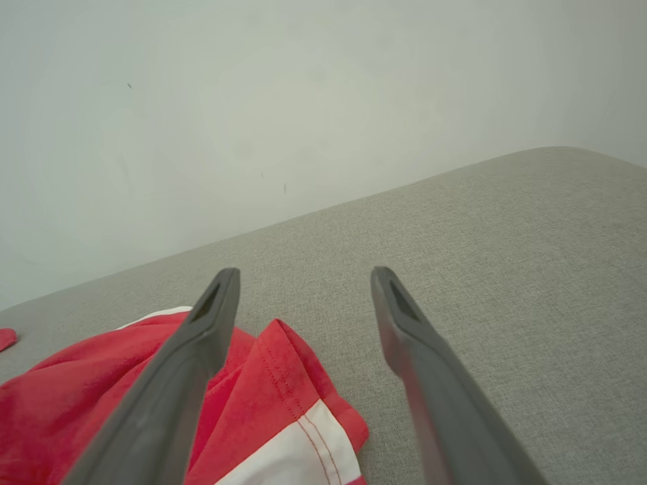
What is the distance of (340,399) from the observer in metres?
0.183

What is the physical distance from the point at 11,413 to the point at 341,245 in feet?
0.926

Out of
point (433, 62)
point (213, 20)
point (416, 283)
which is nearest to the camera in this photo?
point (416, 283)

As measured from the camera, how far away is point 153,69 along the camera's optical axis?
1.642ft

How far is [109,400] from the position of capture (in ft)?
0.669

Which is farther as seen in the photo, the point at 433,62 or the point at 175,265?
the point at 433,62

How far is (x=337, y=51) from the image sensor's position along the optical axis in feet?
1.661

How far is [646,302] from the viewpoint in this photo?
0.671 feet

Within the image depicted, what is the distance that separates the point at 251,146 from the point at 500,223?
0.416m

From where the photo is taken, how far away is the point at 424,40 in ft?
1.659

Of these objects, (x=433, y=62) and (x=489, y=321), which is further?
(x=433, y=62)

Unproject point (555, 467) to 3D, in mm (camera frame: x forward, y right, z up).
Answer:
(153, 109, -106)

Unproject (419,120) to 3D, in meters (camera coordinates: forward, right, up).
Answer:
(0.563, 0.164, 0.209)

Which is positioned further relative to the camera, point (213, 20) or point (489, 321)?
point (213, 20)

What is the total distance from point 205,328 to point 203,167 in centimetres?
55.3

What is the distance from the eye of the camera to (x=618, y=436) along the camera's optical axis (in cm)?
15.5

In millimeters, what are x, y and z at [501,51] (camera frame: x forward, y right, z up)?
(518, 282, 304)

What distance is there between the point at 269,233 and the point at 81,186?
0.409 metres

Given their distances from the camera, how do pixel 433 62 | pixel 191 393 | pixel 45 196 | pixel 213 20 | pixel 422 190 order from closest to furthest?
1. pixel 191 393
2. pixel 422 190
3. pixel 213 20
4. pixel 433 62
5. pixel 45 196

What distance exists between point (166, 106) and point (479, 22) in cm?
51.0

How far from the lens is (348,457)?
0.154m

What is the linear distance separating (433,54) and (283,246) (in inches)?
15.57

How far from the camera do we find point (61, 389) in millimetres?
200
